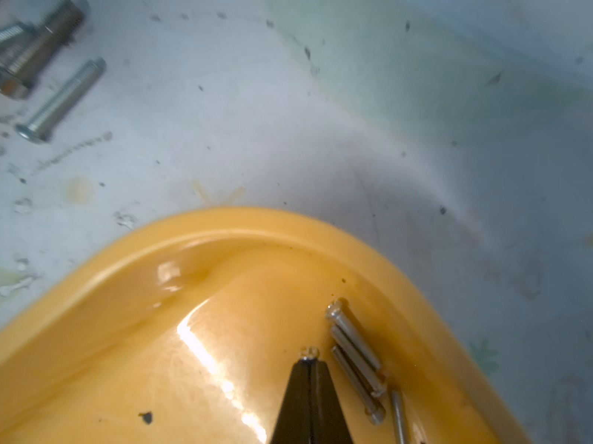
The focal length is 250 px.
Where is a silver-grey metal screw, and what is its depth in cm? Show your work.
Position in the image: (34, 131)
Opposite edges: (25, 138), (105, 66)
Size in the image = sqrt((105 - 25)**2 + (138 - 66)**2) = 108 px
Actual size ~ 4.7 cm
Distance = focal length * actual size / size in the image = 250 * 4.7 / 108 = 10.9 cm
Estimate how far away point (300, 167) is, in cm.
11.6
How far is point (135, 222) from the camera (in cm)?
11.5
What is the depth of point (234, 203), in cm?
11.6
